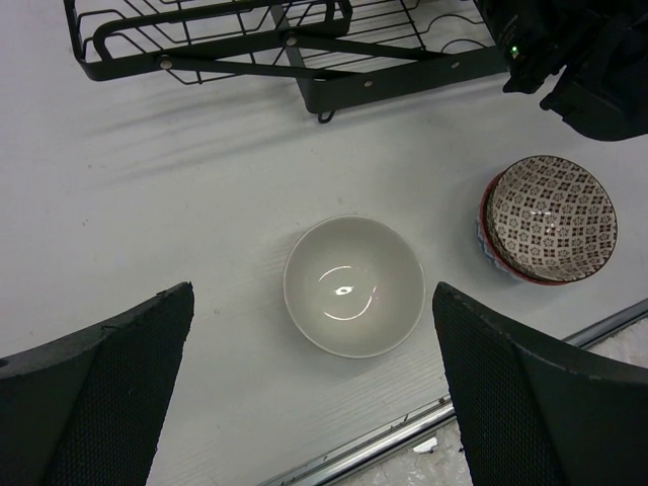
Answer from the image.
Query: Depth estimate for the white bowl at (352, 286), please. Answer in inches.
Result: Maybe 15.1 in.
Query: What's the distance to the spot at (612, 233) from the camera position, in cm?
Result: That's 34.3 cm.
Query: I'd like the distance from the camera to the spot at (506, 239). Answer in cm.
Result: The depth is 36.2 cm.
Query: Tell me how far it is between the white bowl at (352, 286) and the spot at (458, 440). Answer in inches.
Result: Roughly 6.6 in in a straight line.
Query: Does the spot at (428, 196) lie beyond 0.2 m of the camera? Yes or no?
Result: Yes.
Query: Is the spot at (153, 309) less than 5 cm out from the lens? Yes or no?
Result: No.
